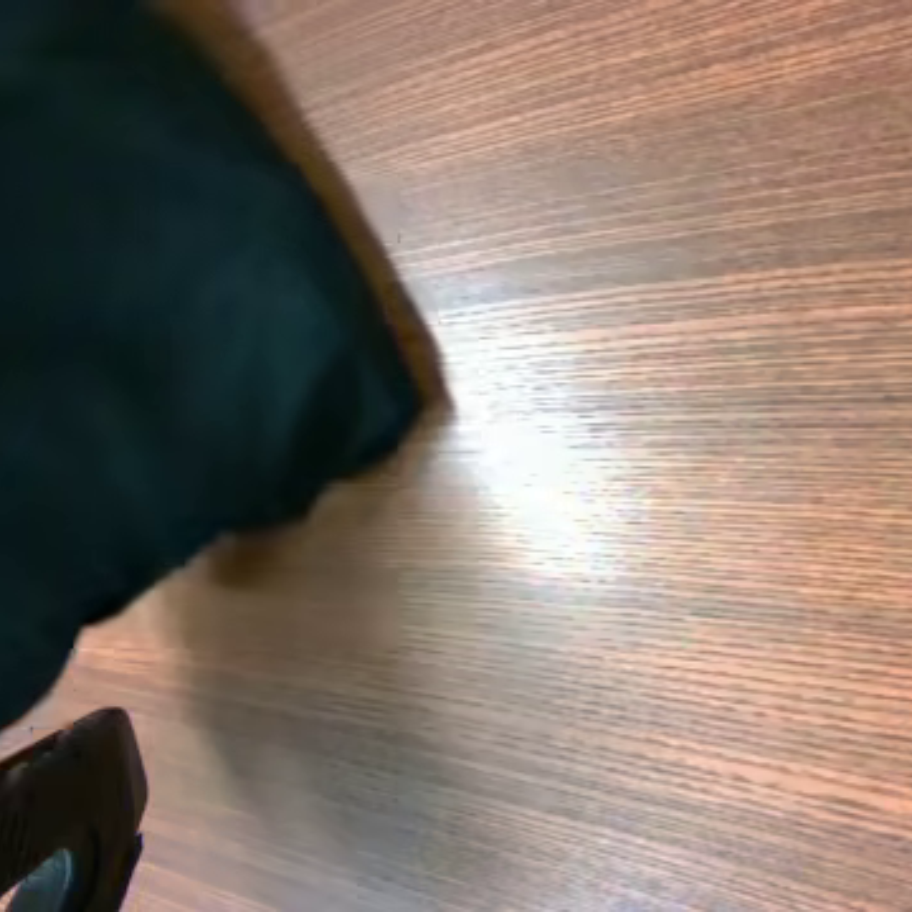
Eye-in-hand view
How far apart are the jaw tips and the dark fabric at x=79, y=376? 0.252 m.
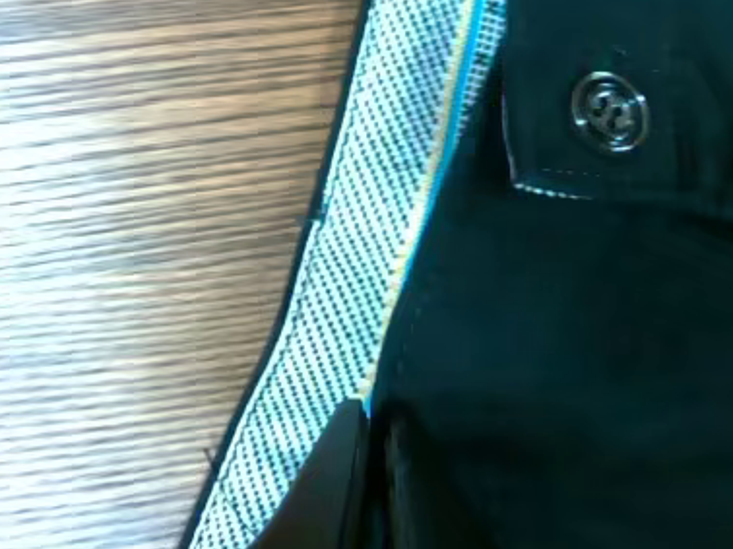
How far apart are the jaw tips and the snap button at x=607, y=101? 0.074 m.
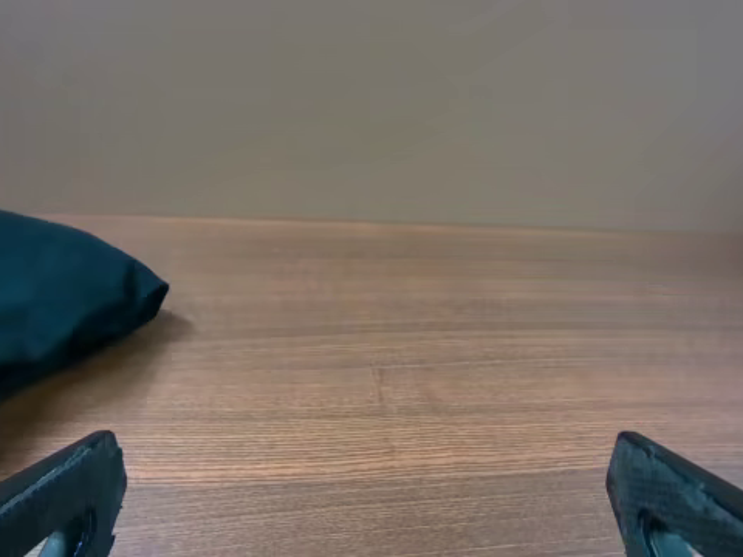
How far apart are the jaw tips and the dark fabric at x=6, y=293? 0.328 m.
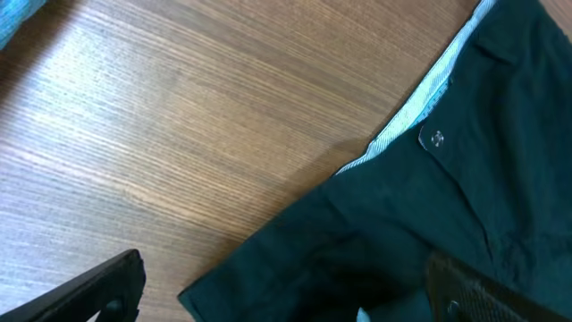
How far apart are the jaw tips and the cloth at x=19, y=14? 0.208 m.
